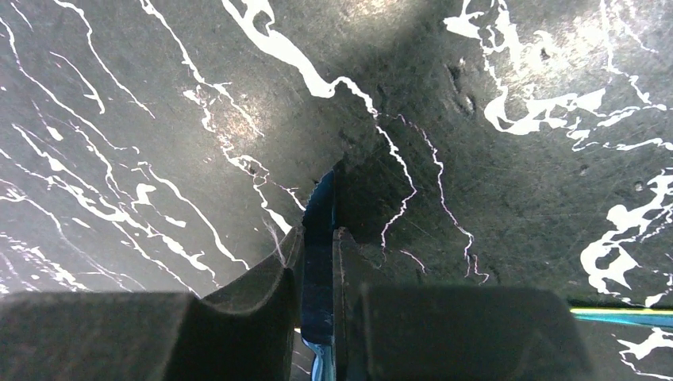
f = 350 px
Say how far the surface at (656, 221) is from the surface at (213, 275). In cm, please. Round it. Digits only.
20
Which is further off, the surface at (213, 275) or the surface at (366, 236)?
surface at (213, 275)
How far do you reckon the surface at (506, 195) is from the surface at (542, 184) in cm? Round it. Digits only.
1
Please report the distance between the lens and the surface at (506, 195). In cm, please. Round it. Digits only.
12
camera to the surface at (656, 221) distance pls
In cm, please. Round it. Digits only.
11
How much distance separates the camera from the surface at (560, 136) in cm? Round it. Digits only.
11
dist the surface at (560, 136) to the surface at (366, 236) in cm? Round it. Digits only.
8
